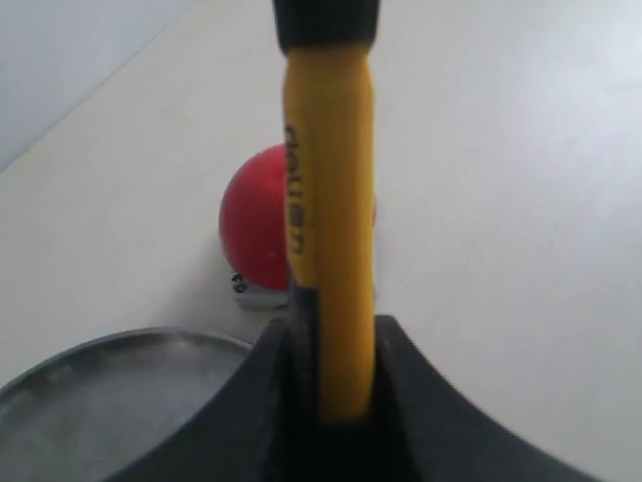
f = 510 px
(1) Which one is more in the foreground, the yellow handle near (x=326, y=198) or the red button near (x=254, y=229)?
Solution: the yellow handle
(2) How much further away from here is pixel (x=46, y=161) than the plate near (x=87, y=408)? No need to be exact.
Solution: 12 cm
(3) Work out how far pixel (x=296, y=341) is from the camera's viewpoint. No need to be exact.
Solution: 9 cm
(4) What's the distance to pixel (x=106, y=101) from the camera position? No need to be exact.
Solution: 43 cm
